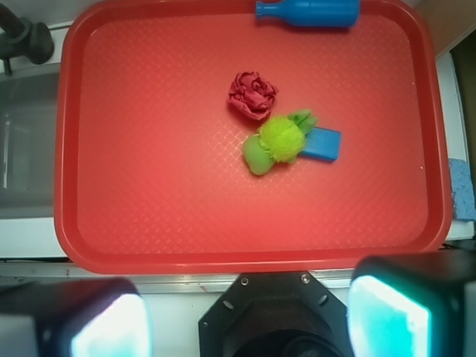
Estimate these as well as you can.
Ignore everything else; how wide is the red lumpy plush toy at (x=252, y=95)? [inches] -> Approximately 1.8 in.
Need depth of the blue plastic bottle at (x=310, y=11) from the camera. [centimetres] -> It's 28.2 cm away.
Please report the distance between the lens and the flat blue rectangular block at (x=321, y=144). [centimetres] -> Estimated at 28.1 cm.
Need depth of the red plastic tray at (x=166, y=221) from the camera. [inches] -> 11.3 in or so.
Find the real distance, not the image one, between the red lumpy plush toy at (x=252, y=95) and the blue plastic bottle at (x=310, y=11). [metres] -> It comes to 0.122 m.
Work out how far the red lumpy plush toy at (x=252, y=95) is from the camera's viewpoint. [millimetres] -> It's about 260 mm away.
